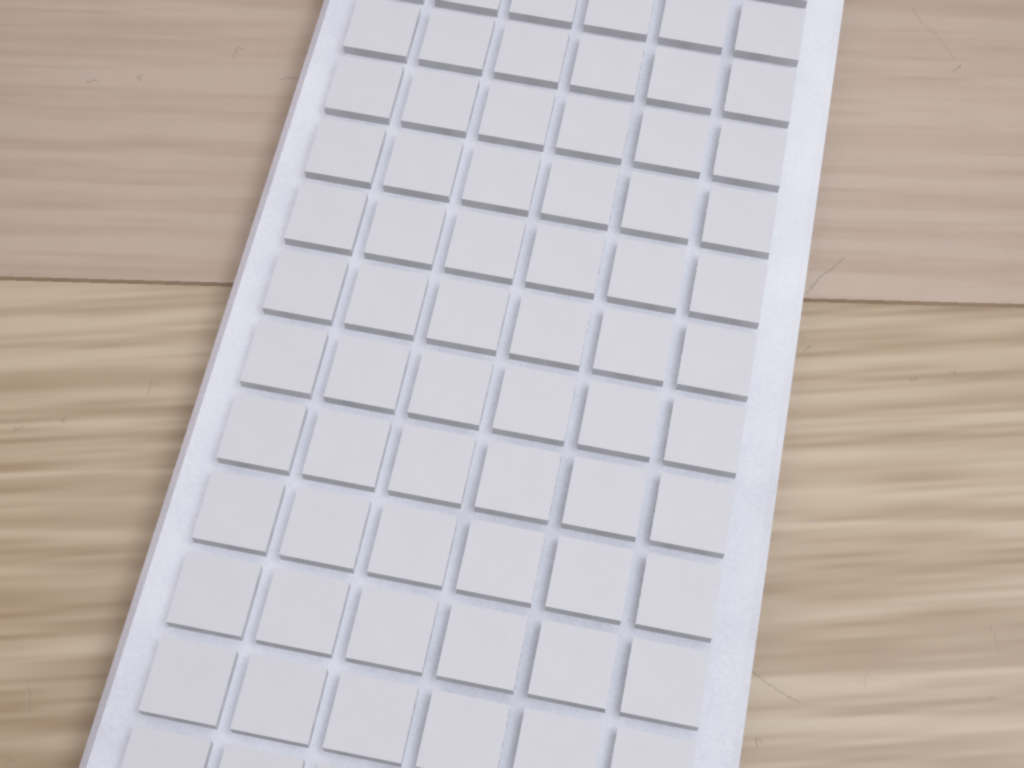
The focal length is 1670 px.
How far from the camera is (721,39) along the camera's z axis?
41.5 centimetres

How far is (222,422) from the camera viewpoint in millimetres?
368

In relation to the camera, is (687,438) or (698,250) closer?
(687,438)

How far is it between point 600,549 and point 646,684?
0.100ft

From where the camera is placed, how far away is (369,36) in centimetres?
41.3

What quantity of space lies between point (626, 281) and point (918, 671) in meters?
0.11

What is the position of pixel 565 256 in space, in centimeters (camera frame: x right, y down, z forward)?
(1.2, -2.9, 38.5)

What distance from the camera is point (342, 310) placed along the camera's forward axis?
1.250 feet

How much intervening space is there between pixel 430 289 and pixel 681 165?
0.07m

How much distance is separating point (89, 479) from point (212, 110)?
0.10m

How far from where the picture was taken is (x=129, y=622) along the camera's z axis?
347 millimetres

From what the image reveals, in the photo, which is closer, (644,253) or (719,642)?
(719,642)

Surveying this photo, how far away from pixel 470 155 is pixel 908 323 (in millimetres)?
113

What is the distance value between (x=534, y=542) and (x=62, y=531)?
107 mm

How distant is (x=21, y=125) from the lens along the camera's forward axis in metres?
0.42

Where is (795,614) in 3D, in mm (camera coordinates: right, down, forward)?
(62, 51, 366)

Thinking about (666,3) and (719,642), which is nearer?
(719,642)

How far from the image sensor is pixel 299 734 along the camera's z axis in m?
0.33

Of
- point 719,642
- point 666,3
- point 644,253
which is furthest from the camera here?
point 666,3

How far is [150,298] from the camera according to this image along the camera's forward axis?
1.312 feet

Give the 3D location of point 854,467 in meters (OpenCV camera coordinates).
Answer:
(0.079, 0.019, 0.383)

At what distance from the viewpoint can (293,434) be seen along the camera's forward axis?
1.192ft

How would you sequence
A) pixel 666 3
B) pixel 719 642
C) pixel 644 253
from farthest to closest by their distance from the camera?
pixel 666 3 > pixel 644 253 > pixel 719 642
